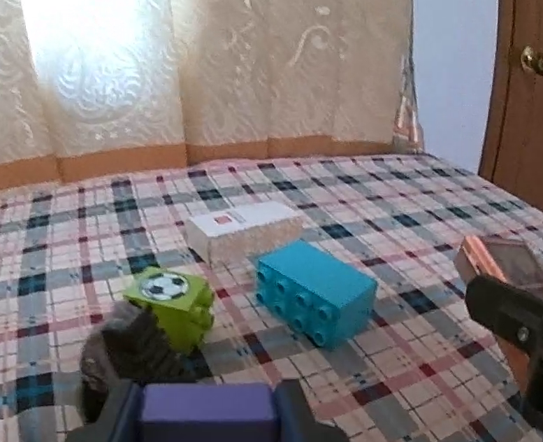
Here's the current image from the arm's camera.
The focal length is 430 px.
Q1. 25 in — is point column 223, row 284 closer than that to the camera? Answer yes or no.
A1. yes

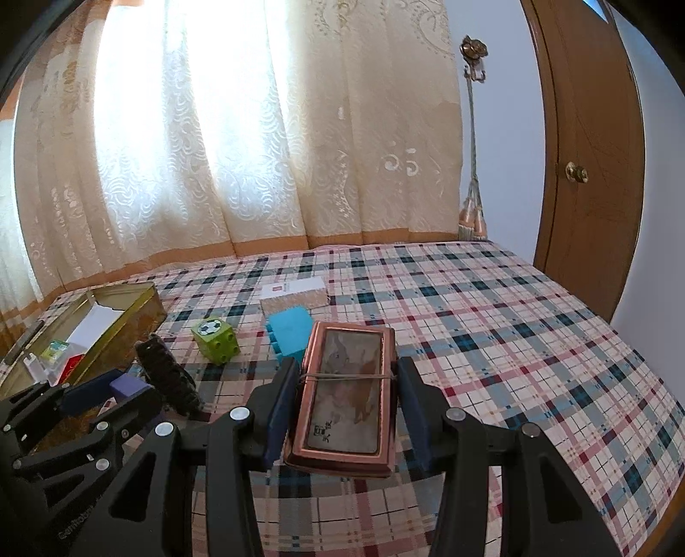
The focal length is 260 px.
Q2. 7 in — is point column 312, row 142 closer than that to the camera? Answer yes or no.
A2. no

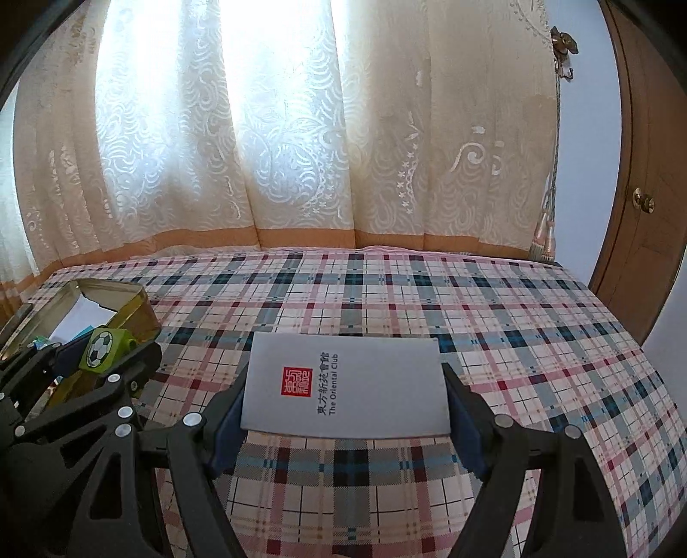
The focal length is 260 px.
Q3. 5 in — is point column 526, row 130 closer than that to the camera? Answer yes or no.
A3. no

